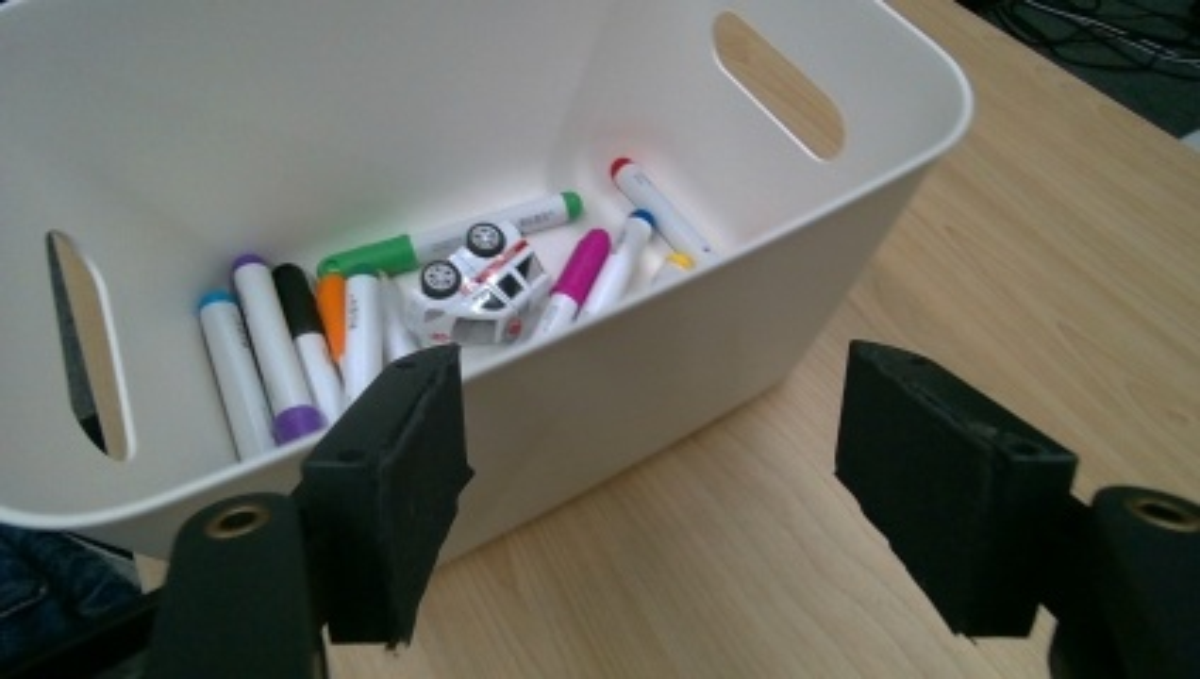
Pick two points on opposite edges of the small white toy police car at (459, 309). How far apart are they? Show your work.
Physical size ≈ 6.5 cm
Endpoints: (420, 342), (530, 252)
Size in the image = √((530 - 420)² + (342 - 252)²) = 142 px
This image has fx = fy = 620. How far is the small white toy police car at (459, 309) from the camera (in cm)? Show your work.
Depth = focal length × physical size / size in the image = 620 × 6.5 / 142 = 28.4 cm
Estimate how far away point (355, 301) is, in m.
0.274
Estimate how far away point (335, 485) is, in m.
0.067
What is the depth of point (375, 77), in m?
0.249
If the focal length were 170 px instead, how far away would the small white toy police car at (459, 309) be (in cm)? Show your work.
Depth = focal length × physical size / size in the image = 170 × 6.5 / 142 = 7.8 cm
